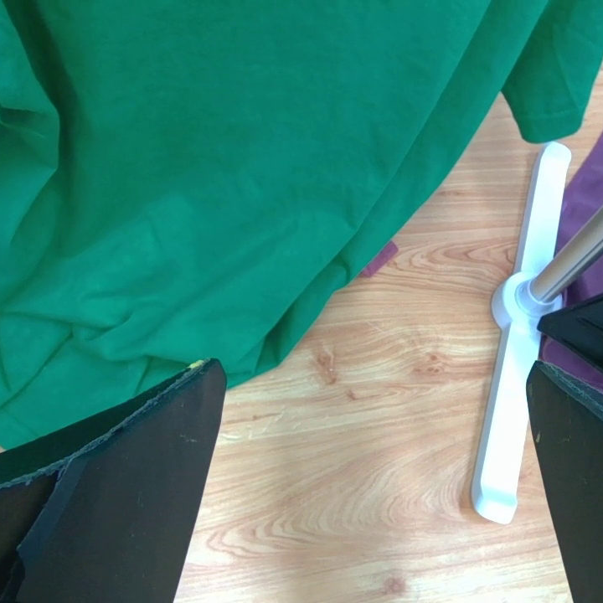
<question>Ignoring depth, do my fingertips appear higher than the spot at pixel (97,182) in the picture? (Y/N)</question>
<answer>N</answer>
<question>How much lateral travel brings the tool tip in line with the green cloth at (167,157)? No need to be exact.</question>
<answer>left 5 inches</answer>
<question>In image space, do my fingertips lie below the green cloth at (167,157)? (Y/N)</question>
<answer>Y</answer>
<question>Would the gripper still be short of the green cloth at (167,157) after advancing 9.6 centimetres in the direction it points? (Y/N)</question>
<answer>Y</answer>
